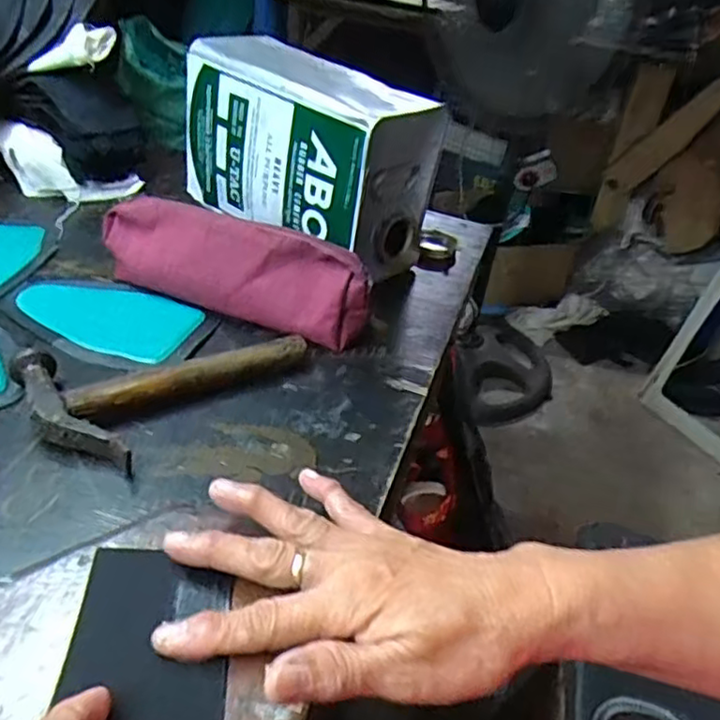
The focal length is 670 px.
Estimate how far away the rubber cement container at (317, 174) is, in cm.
63.2
